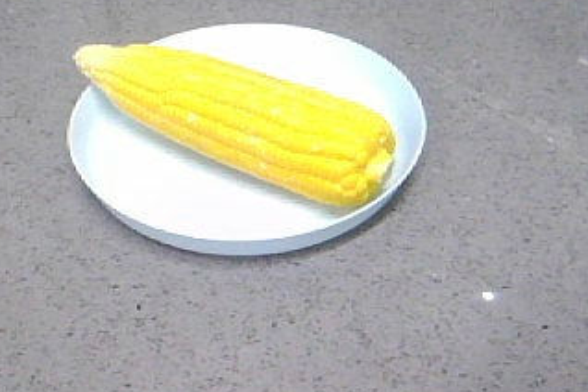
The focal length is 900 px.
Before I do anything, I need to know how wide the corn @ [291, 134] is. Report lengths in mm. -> 46
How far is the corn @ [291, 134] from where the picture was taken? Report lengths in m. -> 0.422
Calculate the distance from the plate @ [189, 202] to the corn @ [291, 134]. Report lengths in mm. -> 63
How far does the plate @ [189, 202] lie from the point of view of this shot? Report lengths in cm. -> 45.0
